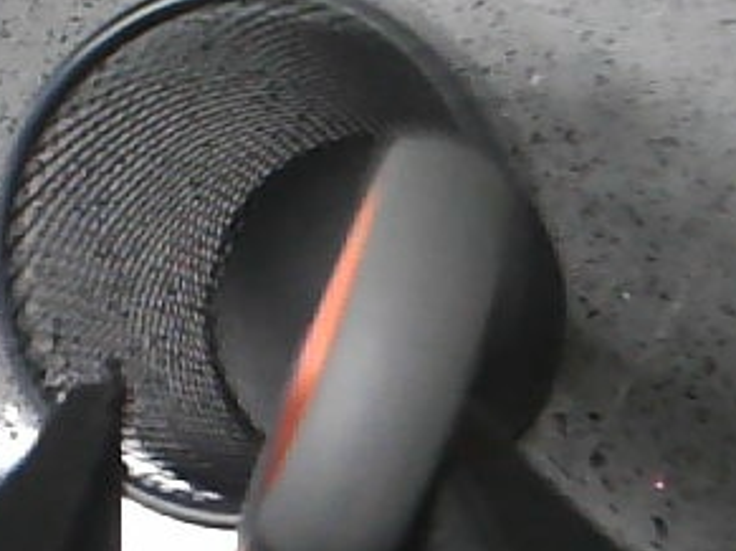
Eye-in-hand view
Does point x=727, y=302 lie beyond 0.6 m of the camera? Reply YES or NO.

NO.

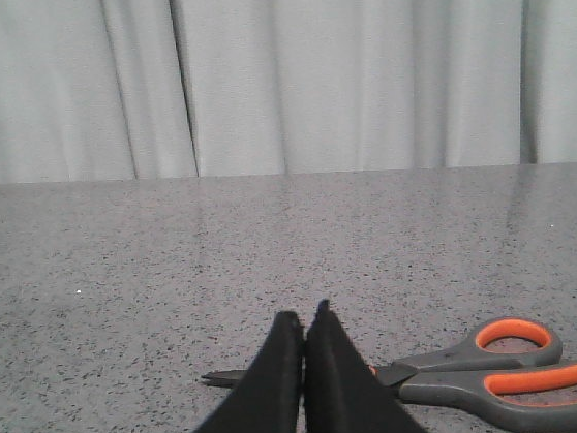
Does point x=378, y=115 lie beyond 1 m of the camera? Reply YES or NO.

NO.

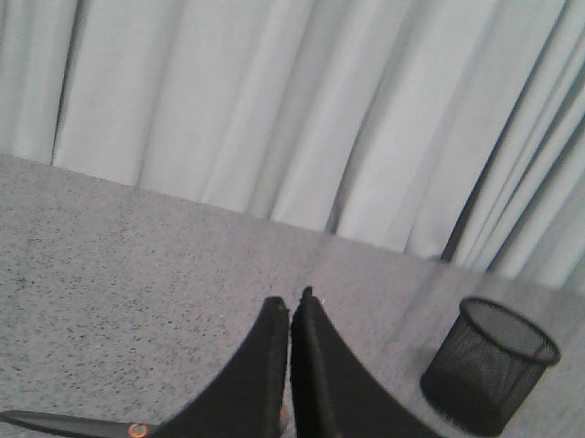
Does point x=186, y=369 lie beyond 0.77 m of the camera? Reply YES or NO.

NO.

